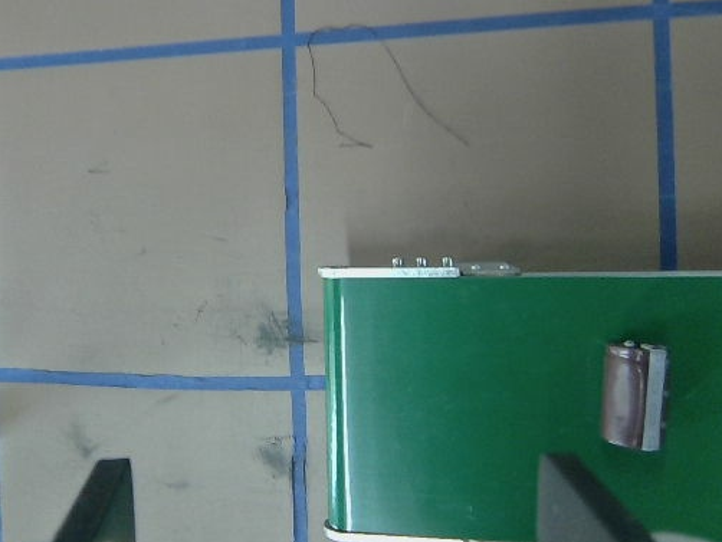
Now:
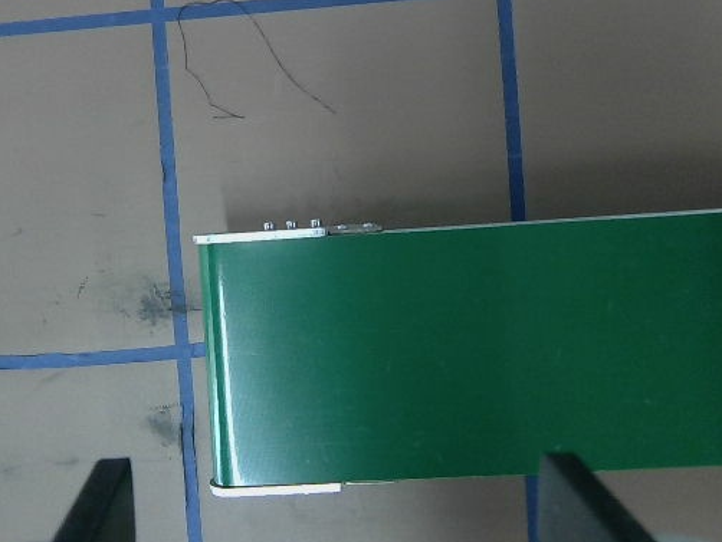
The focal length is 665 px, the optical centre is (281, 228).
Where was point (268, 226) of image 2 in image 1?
[396, 262]
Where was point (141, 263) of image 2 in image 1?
[260, 290]
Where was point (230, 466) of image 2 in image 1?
[346, 510]
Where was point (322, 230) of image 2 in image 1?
[455, 270]
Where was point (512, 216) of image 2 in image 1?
[662, 262]
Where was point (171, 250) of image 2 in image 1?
[291, 279]
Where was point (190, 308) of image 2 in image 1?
[307, 339]
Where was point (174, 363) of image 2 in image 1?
[288, 394]
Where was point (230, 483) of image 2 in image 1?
[344, 528]
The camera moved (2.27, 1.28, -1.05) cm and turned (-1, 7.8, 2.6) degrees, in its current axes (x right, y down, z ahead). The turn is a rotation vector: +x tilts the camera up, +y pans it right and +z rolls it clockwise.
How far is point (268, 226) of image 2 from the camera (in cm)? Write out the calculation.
In image 1: (396, 262)
Lens distortion: small
With the camera's turn undone = (396, 262) rotated by (1, -7.8, -2.6) degrees = (305, 247)
Disparity in x = 305 − 268 = 37 px
Pixels from centre = 305 − 281 = 24 px
Depth = (focal length × move right − pixels from centre × move ahead) / disparity = (665 × 2.27 − 24 × (-1.05)) / 37 = (1509.55 − (-25.2)) / 37 = 1534.75 / 37 = 41.5 cm
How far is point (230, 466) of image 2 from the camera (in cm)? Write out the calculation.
In image 1: (346, 510)
Lens distortion: small
With the camera's turn undone = (346, 510) rotated by (1, -7.8, -2.6) degrees = (267, 494)
Disparity in x = 267 − 230 = 37 px
Pixels from centre = 267 − 281 = -14 px
Depth = (focal length × move right − pixels from centre × move ahead) / disparity = (665 × 2.27 − (-14) × (-1.05)) / 37 = (1509.55 − 14.7) / 37 = 1494.85 / 37 = 40.4 cm
